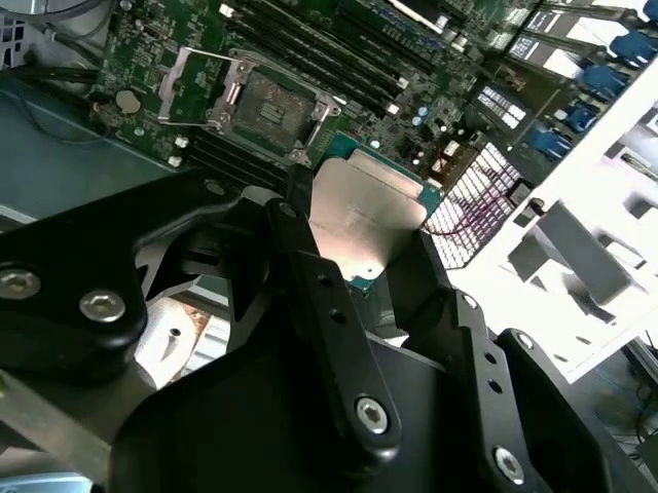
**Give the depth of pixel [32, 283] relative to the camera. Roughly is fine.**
Pixel [32, 283] sits about 0.06 meters away.

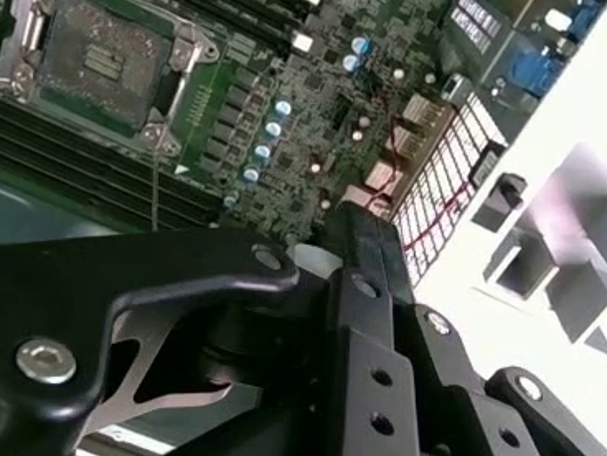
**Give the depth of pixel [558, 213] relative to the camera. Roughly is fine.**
Pixel [558, 213] sits about 0.38 meters away.

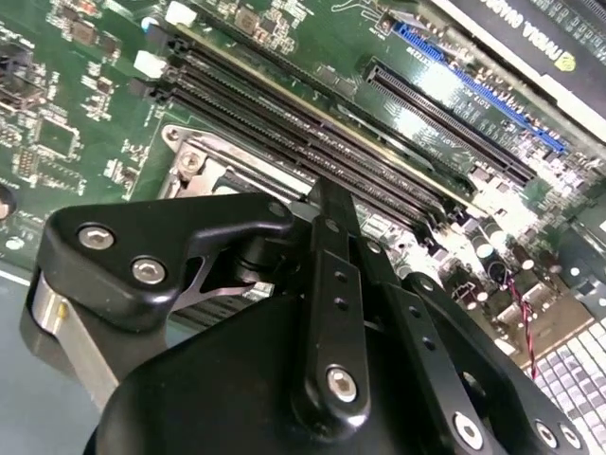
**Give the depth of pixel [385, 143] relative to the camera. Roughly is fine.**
Pixel [385, 143] sits about 0.15 meters away.

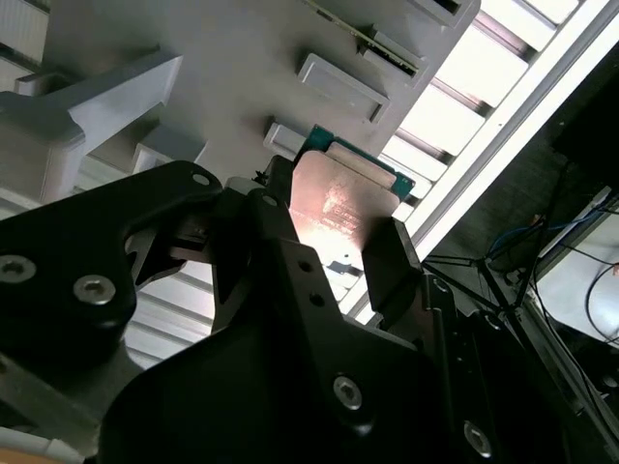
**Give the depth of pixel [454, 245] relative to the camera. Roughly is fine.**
Pixel [454, 245] sits about 1.34 meters away.

